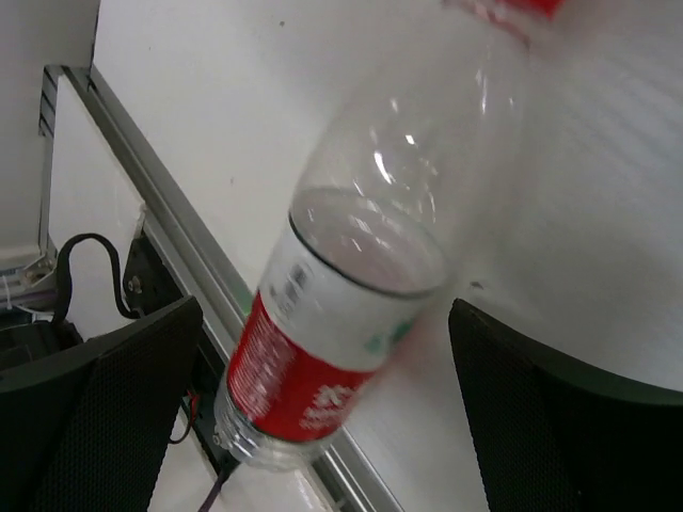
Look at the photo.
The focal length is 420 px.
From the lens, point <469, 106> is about 15.2cm away.
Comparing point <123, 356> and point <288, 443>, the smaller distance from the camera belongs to point <123, 356>.
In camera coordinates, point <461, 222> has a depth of 16.2cm.
